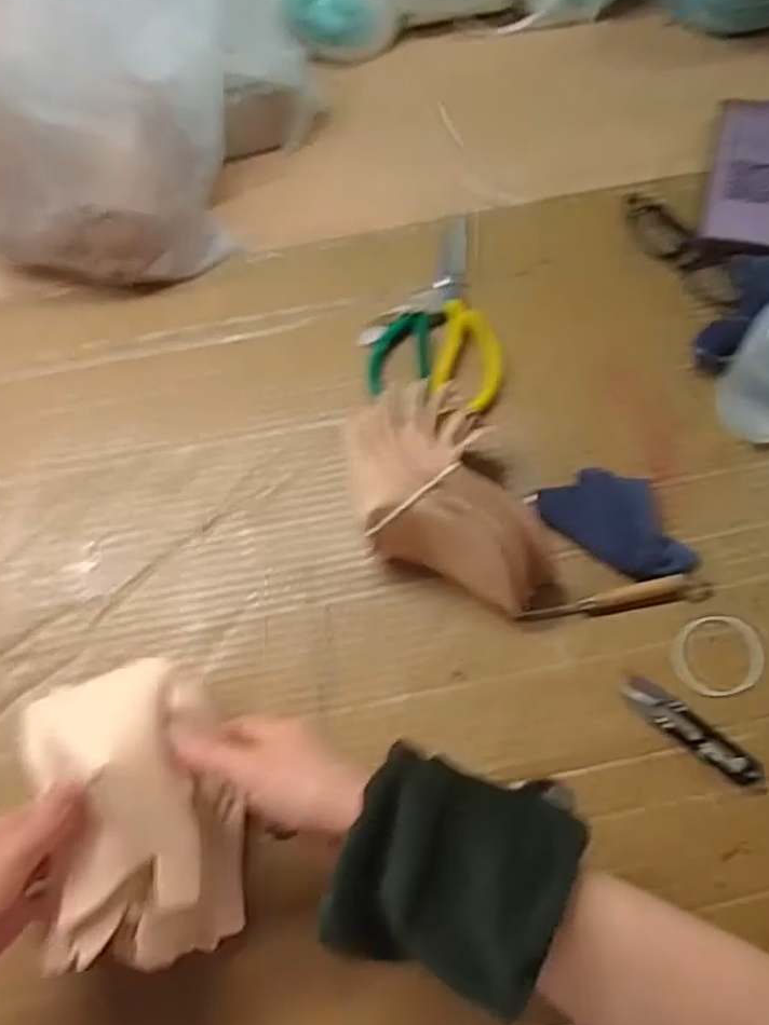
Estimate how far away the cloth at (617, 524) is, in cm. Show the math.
Opposite edges: (565, 483), (694, 572)
Actual size parallel to the image plane ≈ 11.2 cm
Size in pixels = √((694 − 565)² + (572 − 483)²) = 157 px
Focal length ≈ 750 px
Distance from the camera = focal length × actual size ÷ size in pixels = 750 × 11.2 ÷ 157 = 53.5 cm
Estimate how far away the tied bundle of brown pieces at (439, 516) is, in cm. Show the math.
Opposite edges: (372, 400), (519, 620)
Actual size parallel to the image plane ≈ 17.7 cm
Size in pixels = √((519 − 372)² + (620 − 400)²) = 265 px
Distance from the camera = focal length × actual size ÷ size in pixels = 750 × 17.7 ÷ 265 = 50.1 cm
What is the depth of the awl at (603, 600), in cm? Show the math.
Opposite edges: (519, 621), (708, 583)
Actual size parallel to the image plane ≈ 13.1 cm
Size in pixels = √((708 − 519)² + (621 − 583)²) = 193 px
Distance from the camera = focal length × actual size ÷ size in pixels = 750 × 13.1 ÷ 193 = 50.9 cm
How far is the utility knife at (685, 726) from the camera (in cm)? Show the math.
Opposite edges: (626, 682), (762, 787)
Actual size parallel to the image plane ≈ 11.1 cm
Size in pixels = √((762 − 626)² + (787 − 682)²) = 172 px
Distance from the camera = focal length × actual size ÷ size in pixels = 750 × 11.1 ÷ 172 = 48.4 cm
